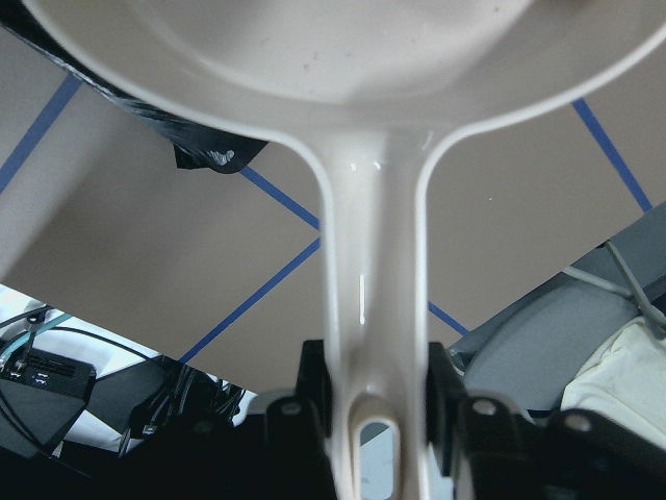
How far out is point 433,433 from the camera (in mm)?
138

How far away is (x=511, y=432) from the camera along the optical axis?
0.10 meters

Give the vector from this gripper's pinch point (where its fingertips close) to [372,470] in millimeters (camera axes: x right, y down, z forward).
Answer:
(-1, 36, 4)

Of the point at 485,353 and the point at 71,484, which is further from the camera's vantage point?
the point at 485,353

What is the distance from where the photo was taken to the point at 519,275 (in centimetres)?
54.5

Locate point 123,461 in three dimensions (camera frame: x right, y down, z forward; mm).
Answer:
(-41, 40, 92)

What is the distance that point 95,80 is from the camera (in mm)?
255

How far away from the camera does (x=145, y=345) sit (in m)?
0.52

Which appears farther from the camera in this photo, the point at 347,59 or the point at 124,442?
the point at 124,442

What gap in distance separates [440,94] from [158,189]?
0.29 metres

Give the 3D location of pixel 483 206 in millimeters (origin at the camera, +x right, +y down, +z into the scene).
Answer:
(139, -41, 477)

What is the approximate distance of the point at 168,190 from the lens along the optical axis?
413 mm

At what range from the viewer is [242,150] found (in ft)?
0.94

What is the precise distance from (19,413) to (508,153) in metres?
0.64

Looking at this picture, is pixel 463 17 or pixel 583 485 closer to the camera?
pixel 583 485

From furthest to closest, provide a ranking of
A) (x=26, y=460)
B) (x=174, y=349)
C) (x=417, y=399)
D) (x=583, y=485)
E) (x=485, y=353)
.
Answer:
(x=485, y=353) → (x=26, y=460) → (x=174, y=349) → (x=417, y=399) → (x=583, y=485)

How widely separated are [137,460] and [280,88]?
0.478ft

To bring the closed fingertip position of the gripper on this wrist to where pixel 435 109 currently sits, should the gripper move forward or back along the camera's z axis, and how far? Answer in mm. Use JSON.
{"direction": "forward", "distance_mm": 20}

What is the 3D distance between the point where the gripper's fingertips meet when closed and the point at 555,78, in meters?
0.11

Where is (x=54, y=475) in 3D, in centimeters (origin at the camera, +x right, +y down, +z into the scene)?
(-39.6, 31.3, 66.9)

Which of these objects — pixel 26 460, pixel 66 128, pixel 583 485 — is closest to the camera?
pixel 583 485

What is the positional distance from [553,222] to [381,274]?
0.41m

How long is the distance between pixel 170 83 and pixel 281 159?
24.9 cm

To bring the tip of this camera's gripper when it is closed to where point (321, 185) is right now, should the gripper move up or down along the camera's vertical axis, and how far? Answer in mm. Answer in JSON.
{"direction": "up", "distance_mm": 59}

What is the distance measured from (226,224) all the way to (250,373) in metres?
0.22

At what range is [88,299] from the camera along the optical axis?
474mm

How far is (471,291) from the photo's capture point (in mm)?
550
